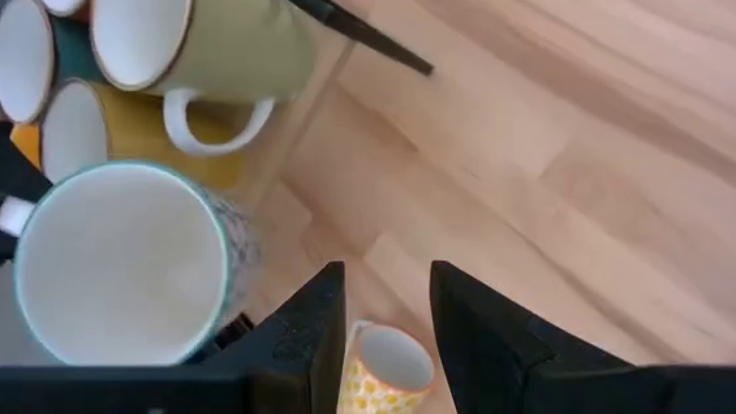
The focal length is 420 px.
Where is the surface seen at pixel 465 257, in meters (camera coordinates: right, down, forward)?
(0.096, 0.049, 0.416)

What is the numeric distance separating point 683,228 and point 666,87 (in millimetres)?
111

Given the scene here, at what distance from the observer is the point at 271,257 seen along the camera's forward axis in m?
0.536

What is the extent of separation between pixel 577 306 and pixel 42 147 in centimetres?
44.5

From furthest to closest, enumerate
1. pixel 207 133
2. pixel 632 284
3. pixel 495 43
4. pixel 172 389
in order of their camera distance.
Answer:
pixel 495 43, pixel 632 284, pixel 207 133, pixel 172 389

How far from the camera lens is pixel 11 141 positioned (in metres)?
0.183

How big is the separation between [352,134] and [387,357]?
0.788ft

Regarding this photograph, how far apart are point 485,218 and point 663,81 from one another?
17.8cm

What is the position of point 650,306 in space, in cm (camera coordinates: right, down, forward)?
(22.9, 8.1, 34.5)

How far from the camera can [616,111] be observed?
35.1 centimetres

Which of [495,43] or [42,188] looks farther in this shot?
[495,43]

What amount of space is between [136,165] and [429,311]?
33.3cm

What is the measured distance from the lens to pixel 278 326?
6.9 cm

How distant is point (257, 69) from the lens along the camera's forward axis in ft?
0.896

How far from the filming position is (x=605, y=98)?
355 millimetres

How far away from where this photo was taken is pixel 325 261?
49.6cm

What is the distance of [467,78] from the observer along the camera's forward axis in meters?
0.409

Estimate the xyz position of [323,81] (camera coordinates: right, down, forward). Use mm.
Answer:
(-34, -95, 315)

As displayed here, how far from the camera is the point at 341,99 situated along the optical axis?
479 millimetres

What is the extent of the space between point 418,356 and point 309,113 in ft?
0.874

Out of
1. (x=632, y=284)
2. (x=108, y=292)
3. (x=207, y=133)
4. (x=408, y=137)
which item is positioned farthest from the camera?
(x=408, y=137)

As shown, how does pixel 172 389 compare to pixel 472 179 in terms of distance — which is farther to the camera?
pixel 472 179

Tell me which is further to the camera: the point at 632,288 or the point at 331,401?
the point at 632,288
